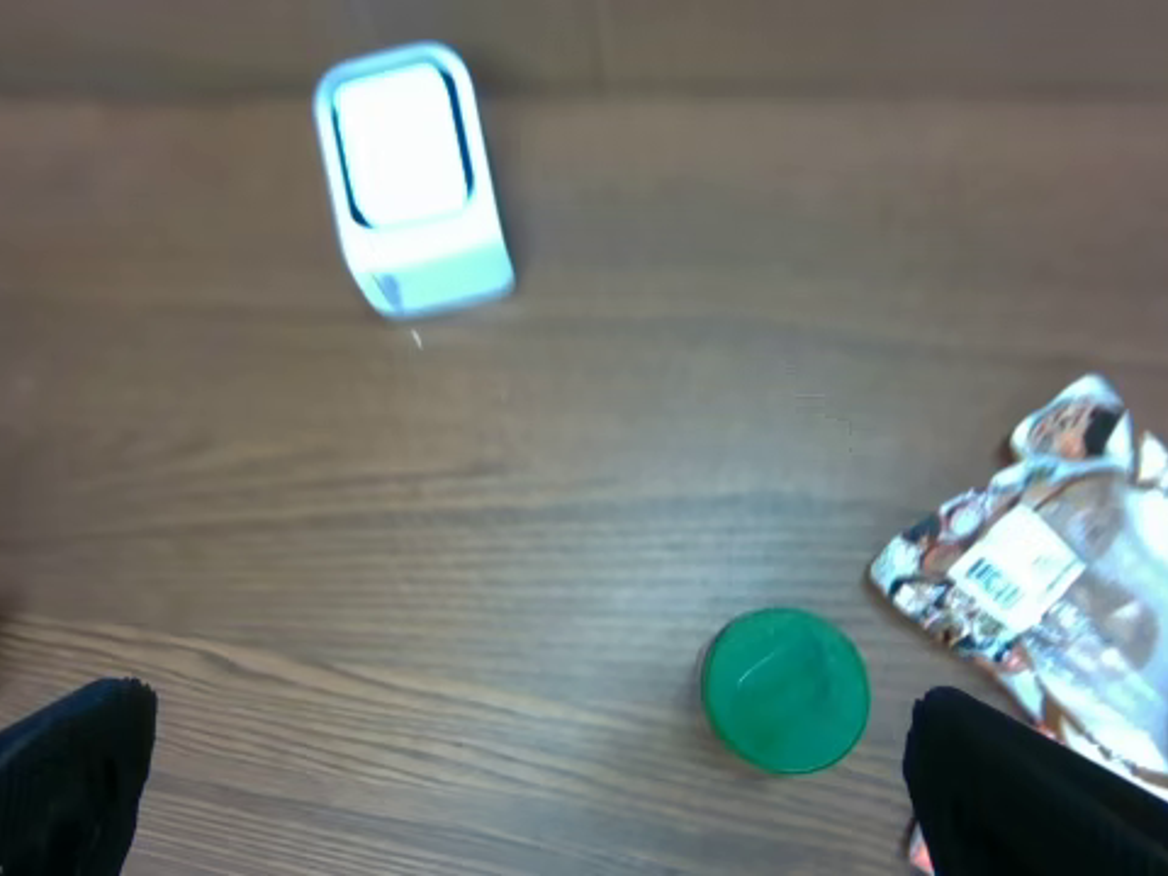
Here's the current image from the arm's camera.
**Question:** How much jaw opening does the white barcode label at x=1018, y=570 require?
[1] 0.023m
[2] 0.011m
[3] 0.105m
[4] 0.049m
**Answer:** [4]

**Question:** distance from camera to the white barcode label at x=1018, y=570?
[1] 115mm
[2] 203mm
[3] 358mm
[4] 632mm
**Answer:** [3]

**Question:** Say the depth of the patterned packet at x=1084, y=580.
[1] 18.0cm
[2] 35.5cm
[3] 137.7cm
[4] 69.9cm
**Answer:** [2]

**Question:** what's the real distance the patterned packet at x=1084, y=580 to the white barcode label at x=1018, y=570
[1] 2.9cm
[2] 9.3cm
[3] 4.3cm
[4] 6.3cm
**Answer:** [1]

